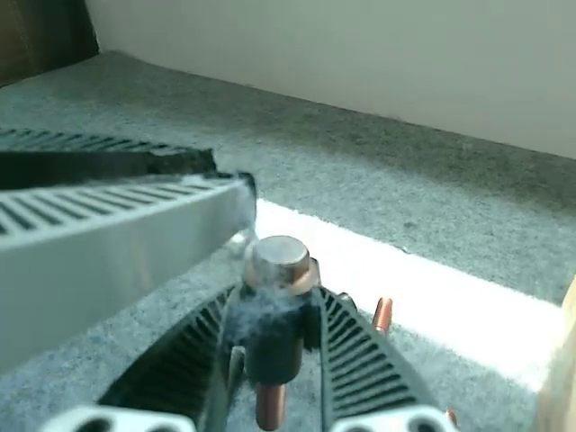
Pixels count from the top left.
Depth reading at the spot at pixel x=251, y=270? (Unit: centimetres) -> 11
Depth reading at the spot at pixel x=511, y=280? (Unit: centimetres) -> 28
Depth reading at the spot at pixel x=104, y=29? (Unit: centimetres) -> 65
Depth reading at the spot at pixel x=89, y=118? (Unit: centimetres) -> 49
